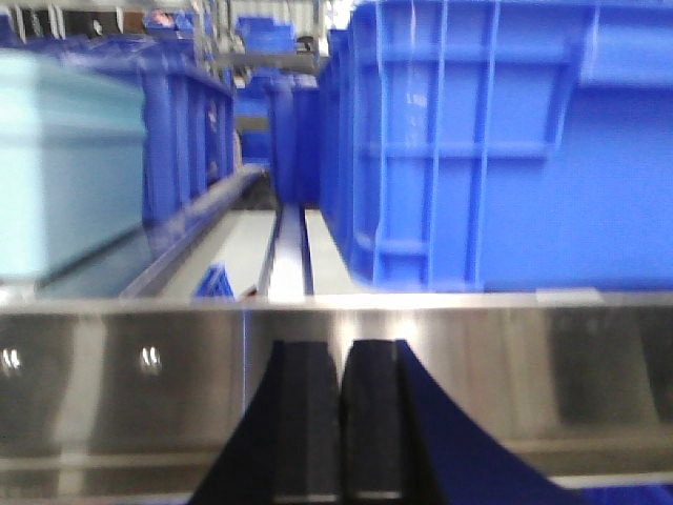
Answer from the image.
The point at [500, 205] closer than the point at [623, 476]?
no
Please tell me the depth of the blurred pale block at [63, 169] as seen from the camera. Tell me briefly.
Maybe 343 millimeters.
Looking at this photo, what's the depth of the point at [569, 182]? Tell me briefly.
Approximately 301 millimeters.
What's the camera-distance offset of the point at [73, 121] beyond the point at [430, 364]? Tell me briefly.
About 93 millimeters further away.
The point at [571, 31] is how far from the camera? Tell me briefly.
Roughly 276 millimeters.
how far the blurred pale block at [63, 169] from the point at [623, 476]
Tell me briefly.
Estimated: 363 millimeters.
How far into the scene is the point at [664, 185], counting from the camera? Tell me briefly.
Approximately 310 millimeters.
